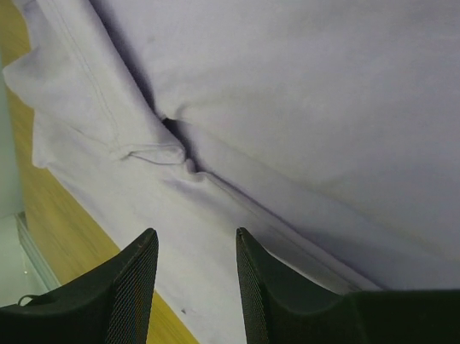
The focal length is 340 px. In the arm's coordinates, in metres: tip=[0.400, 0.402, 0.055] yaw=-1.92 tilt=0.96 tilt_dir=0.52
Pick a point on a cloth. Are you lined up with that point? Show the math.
Cloth: at (323, 101)
Going straight down, the gripper lands at: (243, 216)
Offset right in the picture ≈ 0.040 m
Offset up in the picture ≈ 0.058 m
Picture right, in the arm's axes = (cos(yaw), sin(yaw)) = (cos(-1.92), sin(-1.92)) = (-0.342, -0.940)
Picture up, in the arm's axes = (-sin(yaw), cos(yaw)) = (0.940, -0.342)
Move = offset right × picture right + offset up × picture up = 0.040 × (-0.342, -0.940) + 0.058 × (0.940, -0.342) = (0.041, -0.057) m
Target = tip + move = (0.400, 0.402) + (0.041, -0.057) = (0.441, 0.345) m
Length of the move = √(0.041² + (-0.057)²) = 0.070 m
Lined up (within 0.02 m)? 0.070 ≥ 0.02, so no
